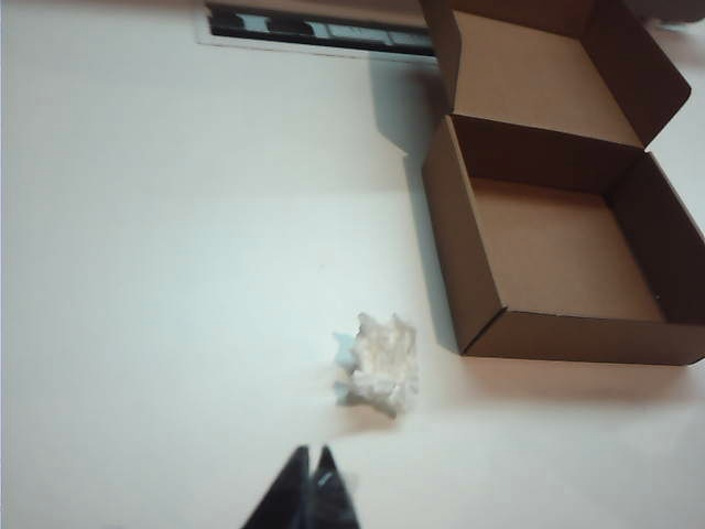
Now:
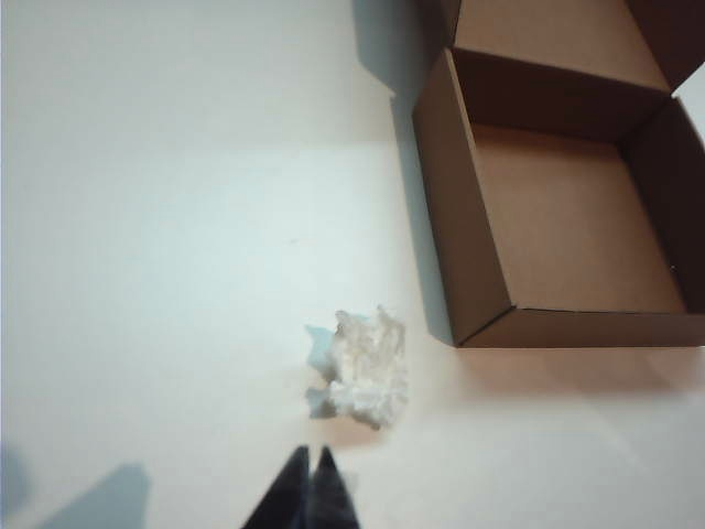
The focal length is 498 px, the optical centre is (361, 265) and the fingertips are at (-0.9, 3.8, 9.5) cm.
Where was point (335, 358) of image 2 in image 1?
[357, 354]
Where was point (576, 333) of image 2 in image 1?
[565, 341]
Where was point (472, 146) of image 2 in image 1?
[467, 186]
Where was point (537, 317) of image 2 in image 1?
[525, 319]
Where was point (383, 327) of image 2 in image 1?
[398, 332]
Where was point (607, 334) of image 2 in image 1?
[594, 344]
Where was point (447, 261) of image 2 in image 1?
[452, 283]
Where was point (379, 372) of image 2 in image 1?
[394, 367]
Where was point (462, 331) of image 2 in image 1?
[465, 340]
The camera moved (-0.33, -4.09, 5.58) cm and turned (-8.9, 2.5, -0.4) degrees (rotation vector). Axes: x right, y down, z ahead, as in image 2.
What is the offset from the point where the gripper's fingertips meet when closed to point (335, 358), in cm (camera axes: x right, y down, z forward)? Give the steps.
In image 1: (357, 354)
Lens distortion: small
With the camera's turn undone = (357, 354) rotated by (8.9, -2.5, 0.4) degrees = (335, 276)
Disparity in y = 276 - 358 = -82 px
Pixels from centre = 276 - 265 = 11 px
Depth = (focal length * move down - pixels from centre * move ahead) / disparity = (498 * (-4.09) - 11 * 5.58) / (-82) = (-2036.82 - 61.38) / (-82) = -2098.2 / (-82) = 25.6 cm
Right of the camera = (x - centre x) * depth / focal length = (335 - 361) * 25.6 / 498 = -1.3 cm
Down from the camera = (y - centre y) * depth / focal length = (358 - 265) * 25.6 / 498 = 4.8 cm
From the fingertips = (right, down, depth) - fingertips = (-1.3, 4.8, 25.6) - (-0.9, 3.8, 9.5) = (-0.4, 1.0, 16.1) cm
Is that point where the fingertips would close? no
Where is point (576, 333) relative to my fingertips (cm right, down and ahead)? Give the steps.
In image 1: (565, 341)
Lens distortion: small
With the camera's turn undone = (565, 341) rotated by (8.9, -2.5, 0.4) degrees = (538, 264)
Disparity in y = 264 - 333 = -69 px
Pixels from centre = 264 - 265 = -1 px
Depth = (focal length * move down - pixels from centre * move ahead) / disparity = (498 * (-4.09) - (-1) * 5.58) / (-69) = (-2036.82 - (-5.58)) / (-69) = -2031.24 / (-69) = 29.4 cm
Right of the camera = (x - centre x) * depth / focal length = (576 - 361) * 29.4 / 498 = 12.7 cm
Down from the camera = (y - centre y) * depth / focal length = (333 - 265) * 29.4 / 498 = 4.0 cm
From the fingertips = (right, down, depth) - fingertips = (12.7, 4.0, 29.4) - (-0.9, 3.8, 9.5) = (13.6, 0.2, 19.9) cm
Is that point where the fingertips would close? no
